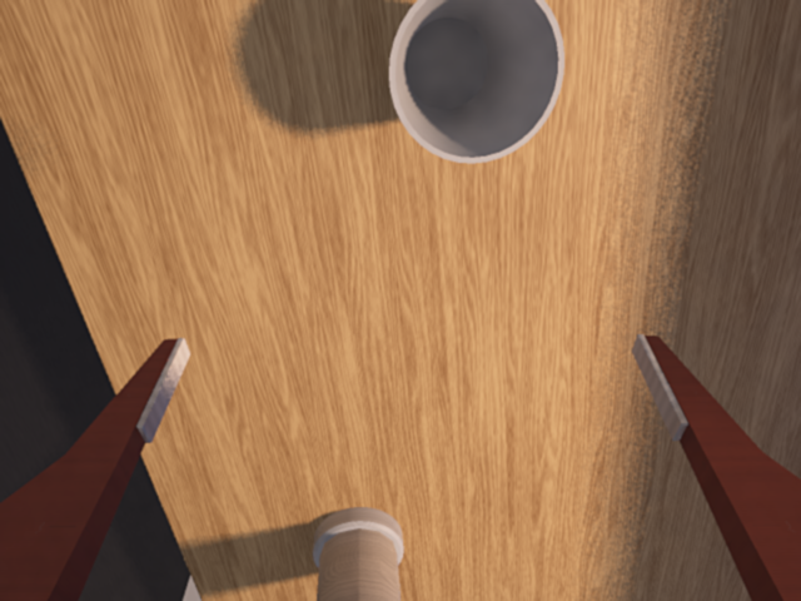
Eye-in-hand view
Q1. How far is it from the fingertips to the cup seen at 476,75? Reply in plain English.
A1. Measured from the fingertips, the cup seen at 476,75 is 28.4 cm away.

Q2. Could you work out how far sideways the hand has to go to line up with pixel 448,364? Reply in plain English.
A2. Relative to the jaws, the side-to-side position of pixel 448,364 is 3.8 cm right.

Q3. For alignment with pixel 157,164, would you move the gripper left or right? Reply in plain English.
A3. From the hand's current position, pixel 157,164 is to the left.

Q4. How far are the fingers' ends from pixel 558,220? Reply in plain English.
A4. Straight-line range from the fingertips to pixel 558,220: 31.7 cm.

